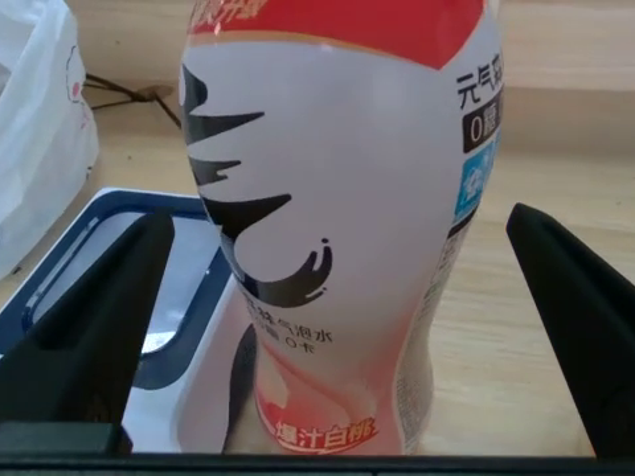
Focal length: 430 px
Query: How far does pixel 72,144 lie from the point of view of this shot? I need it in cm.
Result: I'd say 29.7 cm.
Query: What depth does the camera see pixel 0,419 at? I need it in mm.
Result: Somewhere near 63 mm.
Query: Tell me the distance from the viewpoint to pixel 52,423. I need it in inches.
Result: Around 2.4 in.
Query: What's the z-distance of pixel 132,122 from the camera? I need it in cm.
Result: Looks like 44.0 cm.
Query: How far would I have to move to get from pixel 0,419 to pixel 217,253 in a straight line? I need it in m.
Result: About 0.124 m.
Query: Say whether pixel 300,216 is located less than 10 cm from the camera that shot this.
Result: yes
